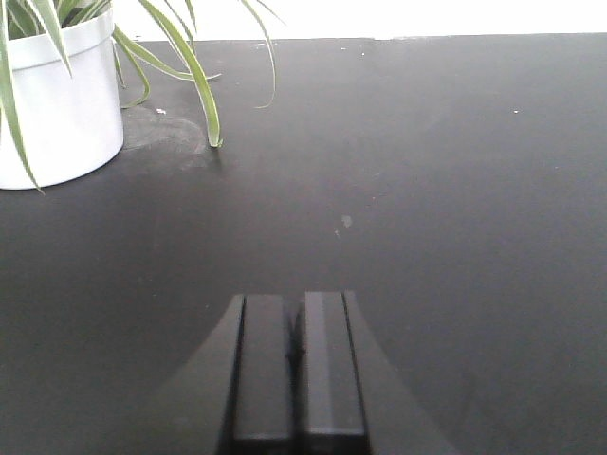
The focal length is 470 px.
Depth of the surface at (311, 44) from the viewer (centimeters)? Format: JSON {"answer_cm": 73.8}
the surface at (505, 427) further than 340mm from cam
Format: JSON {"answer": false}
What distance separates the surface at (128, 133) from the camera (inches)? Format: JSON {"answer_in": 19.5}
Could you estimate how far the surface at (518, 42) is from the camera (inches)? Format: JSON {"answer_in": 28.1}
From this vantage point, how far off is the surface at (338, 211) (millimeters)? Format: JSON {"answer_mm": 373}
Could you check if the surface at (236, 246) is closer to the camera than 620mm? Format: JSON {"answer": true}
